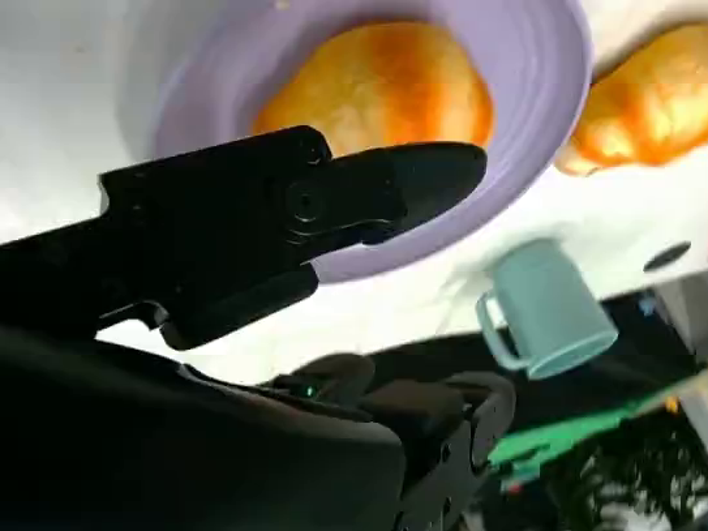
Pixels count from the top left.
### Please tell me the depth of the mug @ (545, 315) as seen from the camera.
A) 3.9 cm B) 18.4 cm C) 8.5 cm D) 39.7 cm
D

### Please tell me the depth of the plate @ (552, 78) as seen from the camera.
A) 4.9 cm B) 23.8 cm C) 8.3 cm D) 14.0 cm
B

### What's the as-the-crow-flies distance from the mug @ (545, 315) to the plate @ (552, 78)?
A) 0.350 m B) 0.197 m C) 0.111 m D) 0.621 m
B

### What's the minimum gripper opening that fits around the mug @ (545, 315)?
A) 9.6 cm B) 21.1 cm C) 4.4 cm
A

